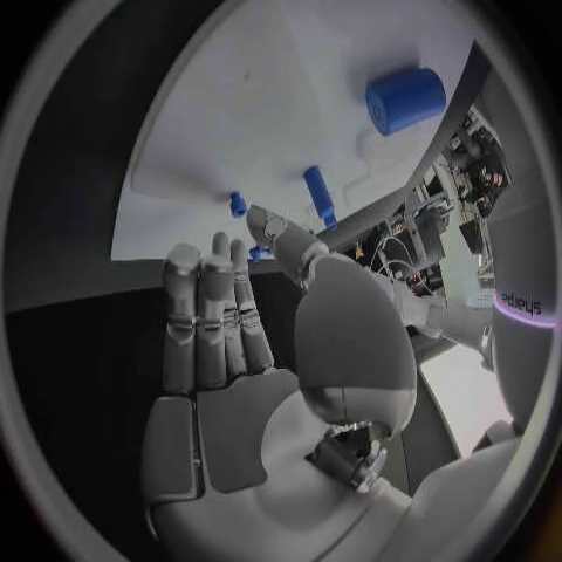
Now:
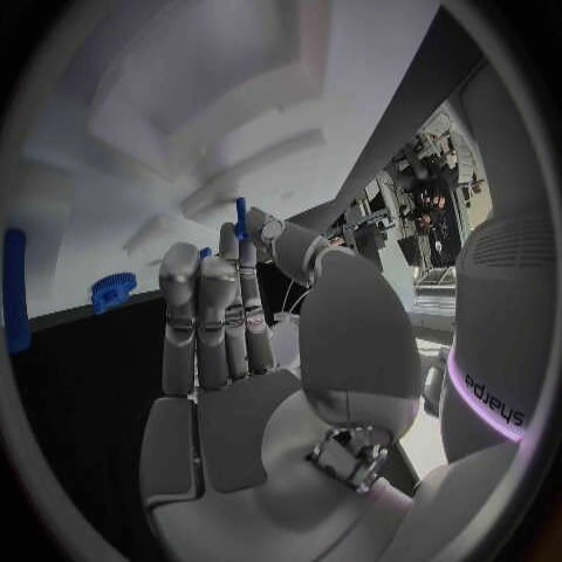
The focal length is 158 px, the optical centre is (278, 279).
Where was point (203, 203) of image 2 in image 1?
[355, 186]
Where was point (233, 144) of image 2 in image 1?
[376, 163]
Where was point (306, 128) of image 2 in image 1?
[399, 155]
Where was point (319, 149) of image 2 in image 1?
[402, 161]
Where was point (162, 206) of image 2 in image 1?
[339, 186]
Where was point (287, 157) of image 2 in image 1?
[390, 167]
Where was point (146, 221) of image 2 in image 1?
[328, 193]
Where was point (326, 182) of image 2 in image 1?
[401, 176]
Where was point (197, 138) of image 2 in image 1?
[369, 160]
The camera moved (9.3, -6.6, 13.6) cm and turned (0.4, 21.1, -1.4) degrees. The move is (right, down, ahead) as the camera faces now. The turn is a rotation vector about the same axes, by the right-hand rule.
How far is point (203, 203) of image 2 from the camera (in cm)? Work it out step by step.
Same point in image 1: (355, 186)
Lens distortion: too large to triangulate
Depth by eye ≈ 10.2 cm
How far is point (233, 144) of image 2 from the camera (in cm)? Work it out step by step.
Same point in image 1: (376, 163)
Lens distortion: too large to triangulate
Depth by eye ≈ 7.2 cm
